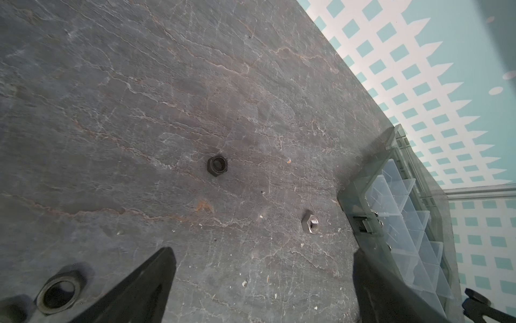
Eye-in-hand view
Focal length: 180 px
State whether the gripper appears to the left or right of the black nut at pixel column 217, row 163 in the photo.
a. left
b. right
b. right
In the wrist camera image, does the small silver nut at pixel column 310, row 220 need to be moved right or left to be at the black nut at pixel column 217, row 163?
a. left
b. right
a. left
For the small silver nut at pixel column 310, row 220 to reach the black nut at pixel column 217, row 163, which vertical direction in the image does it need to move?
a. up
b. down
a. up
